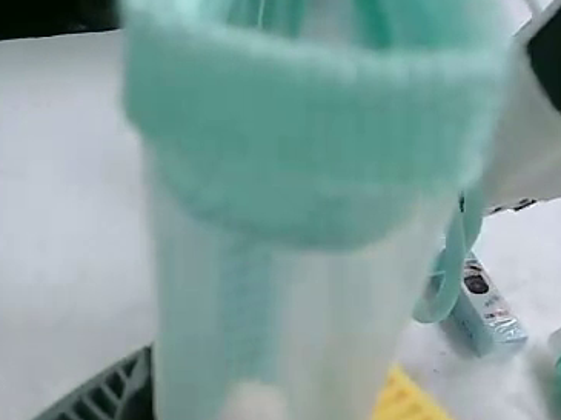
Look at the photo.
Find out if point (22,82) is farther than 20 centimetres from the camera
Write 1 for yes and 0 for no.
1
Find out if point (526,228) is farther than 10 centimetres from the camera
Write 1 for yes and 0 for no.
1
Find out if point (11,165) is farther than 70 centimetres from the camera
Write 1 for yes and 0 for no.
0
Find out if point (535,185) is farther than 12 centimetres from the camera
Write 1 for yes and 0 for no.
1
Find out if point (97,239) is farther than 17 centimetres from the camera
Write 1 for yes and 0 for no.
1
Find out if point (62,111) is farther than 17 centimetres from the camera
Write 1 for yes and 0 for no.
1
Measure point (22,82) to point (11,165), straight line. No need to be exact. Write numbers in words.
eight centimetres
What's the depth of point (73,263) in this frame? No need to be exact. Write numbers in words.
thirty-one centimetres
